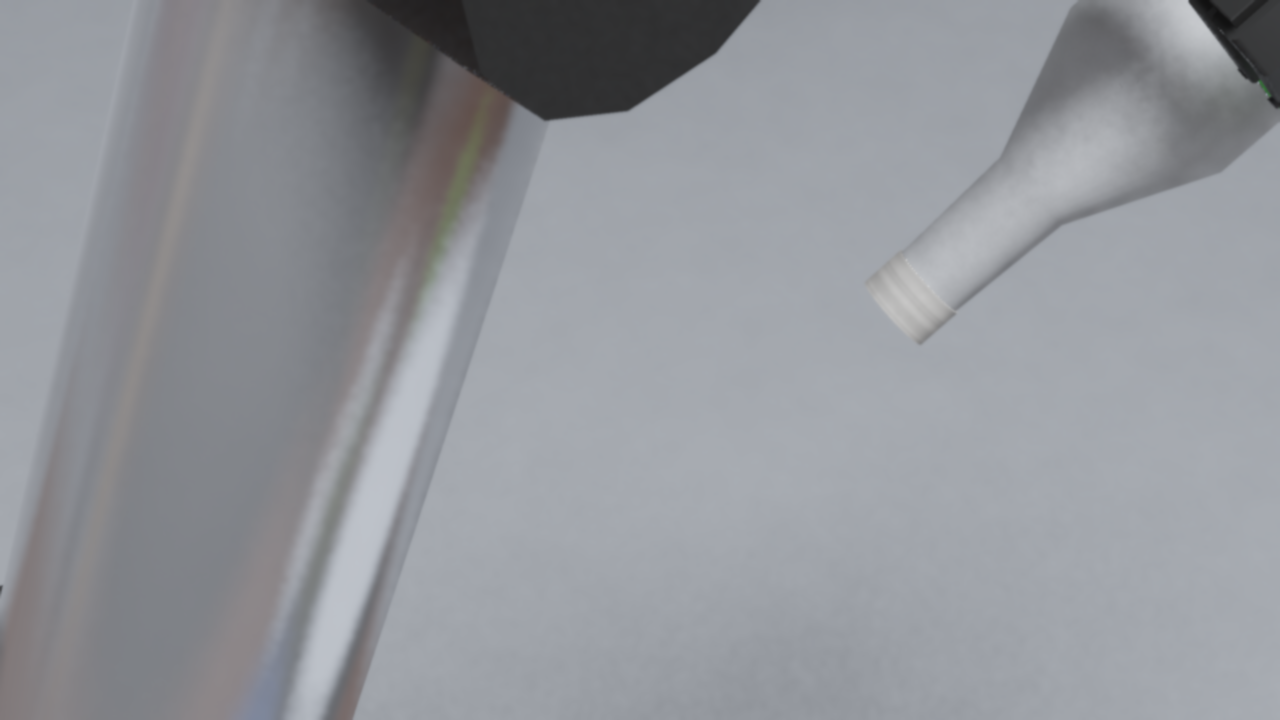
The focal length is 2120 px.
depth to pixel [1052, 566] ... 182.7 cm
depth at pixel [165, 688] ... 39.7 cm
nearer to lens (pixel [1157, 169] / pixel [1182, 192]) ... pixel [1157, 169]
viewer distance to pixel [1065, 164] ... 70.7 cm
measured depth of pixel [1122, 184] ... 70.8 cm
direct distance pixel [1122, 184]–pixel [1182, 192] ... 152.9 cm
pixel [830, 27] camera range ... 234.5 cm
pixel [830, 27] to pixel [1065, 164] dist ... 166.7 cm
